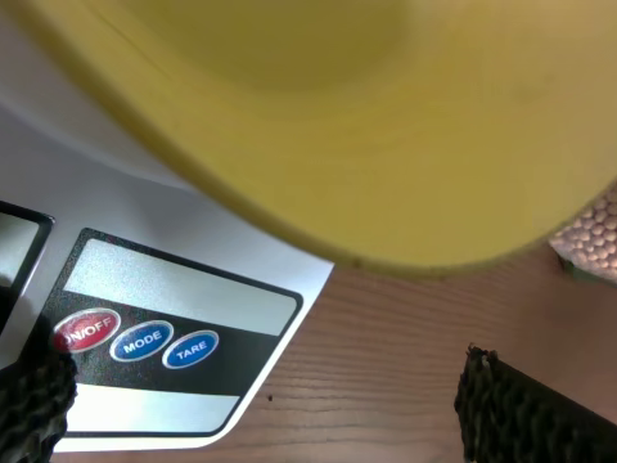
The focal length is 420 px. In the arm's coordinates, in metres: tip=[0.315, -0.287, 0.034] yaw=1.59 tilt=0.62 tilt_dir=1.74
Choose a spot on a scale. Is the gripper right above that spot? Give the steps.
Scale: pixel (17, 230)
Going straight down, the gripper lands at: (213, 329)
Offset right in the image: about -0.040 m
Offset up in the image: about 0.037 m
Image right, in the arm's axes = (cos(yaw), sin(yaw)) = (cos(1.59), sin(1.59)) = (-0.019, 1.000)
Image up, in the arm's axes = (-sin(yaw), cos(yaw)) = (-1.000, -0.019)
Move = offset right * image right + offset up * image up = -0.040 * (-0.019, 1.000) + 0.037 * (-1.000, -0.019) = (-0.036, -0.041) m
New position = tip + move = (0.315, -0.287) + (-0.036, -0.041) = (0.279, -0.328) m
Distance to move = sqrt((-0.036)^2 + (-0.041)^2) = 0.055 m
Lined up (within 0.02 m)? 0.055 >= 0.02, so no
